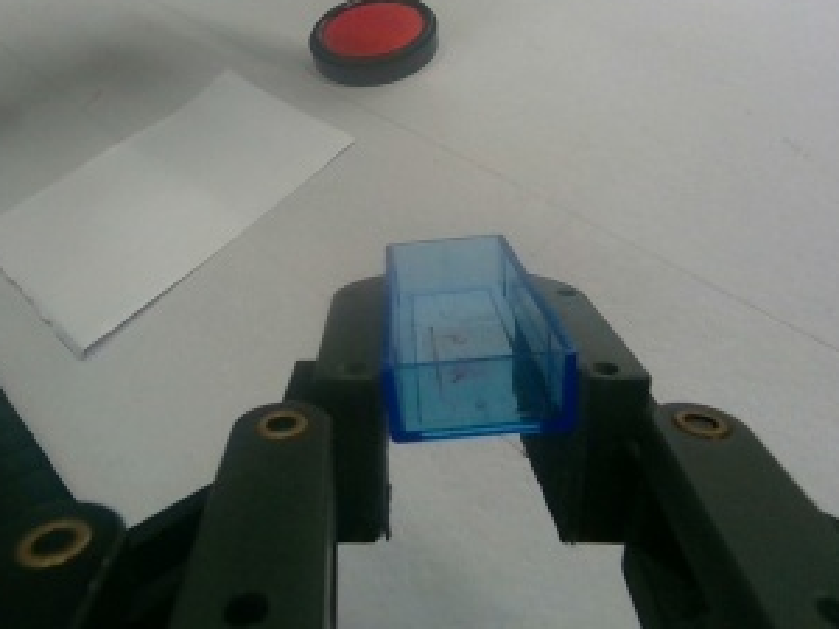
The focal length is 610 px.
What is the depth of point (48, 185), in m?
0.299
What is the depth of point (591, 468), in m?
0.075
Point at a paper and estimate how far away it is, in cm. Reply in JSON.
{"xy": [113, 233], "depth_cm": 27.1}
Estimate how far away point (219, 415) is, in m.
0.210
